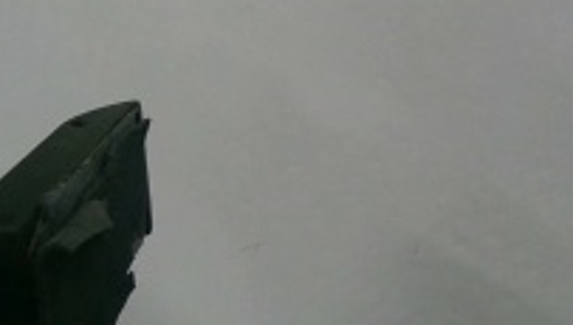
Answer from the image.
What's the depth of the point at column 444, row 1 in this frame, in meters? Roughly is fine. Roughly 0.19 meters from the viewpoint.
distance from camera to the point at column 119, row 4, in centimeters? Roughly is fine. Roughly 21 centimeters.
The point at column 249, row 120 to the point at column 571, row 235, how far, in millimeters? Just about 94 millimeters.
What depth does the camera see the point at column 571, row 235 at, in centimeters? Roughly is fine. About 15 centimeters from the camera.
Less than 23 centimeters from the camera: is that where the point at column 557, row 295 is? yes
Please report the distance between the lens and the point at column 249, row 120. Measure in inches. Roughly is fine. Looks like 7 inches.
